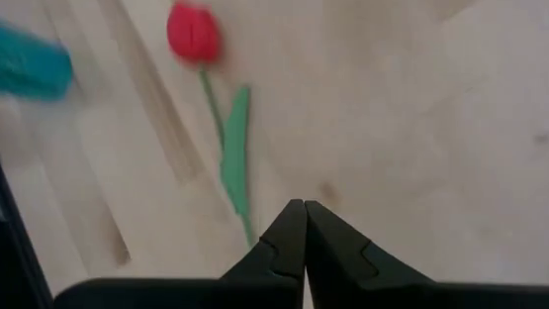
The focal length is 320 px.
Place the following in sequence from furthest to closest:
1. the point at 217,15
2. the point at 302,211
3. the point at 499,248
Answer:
1. the point at 217,15
2. the point at 499,248
3. the point at 302,211

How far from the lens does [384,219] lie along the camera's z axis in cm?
21.0

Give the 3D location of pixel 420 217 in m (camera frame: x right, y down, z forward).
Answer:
(0.095, 0.041, 0.204)

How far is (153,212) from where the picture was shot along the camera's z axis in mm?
256

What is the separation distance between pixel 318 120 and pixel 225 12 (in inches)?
4.38

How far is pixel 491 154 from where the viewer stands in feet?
0.640

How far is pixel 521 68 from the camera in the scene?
192 millimetres

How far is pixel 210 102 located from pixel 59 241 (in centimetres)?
18.6

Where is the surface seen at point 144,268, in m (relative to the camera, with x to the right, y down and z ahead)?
(-0.105, 0.092, 0.257)

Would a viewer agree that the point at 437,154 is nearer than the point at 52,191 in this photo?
Yes

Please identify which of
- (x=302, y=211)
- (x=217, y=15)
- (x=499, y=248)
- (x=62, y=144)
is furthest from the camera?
(x=62, y=144)

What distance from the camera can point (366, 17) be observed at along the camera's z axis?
0.713 feet

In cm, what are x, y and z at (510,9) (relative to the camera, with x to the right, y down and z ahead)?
(14.6, -8.9, 19.5)

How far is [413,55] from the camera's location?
209 millimetres

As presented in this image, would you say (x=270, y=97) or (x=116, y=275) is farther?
(x=116, y=275)

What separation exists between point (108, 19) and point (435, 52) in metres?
0.262

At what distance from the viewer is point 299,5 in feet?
0.755

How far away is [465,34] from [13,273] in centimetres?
41.6

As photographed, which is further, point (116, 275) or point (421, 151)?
point (116, 275)

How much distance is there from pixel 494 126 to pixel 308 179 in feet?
0.397

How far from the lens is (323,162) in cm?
22.2

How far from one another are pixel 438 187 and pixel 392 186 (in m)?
0.028

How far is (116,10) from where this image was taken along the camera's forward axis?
0.272 m
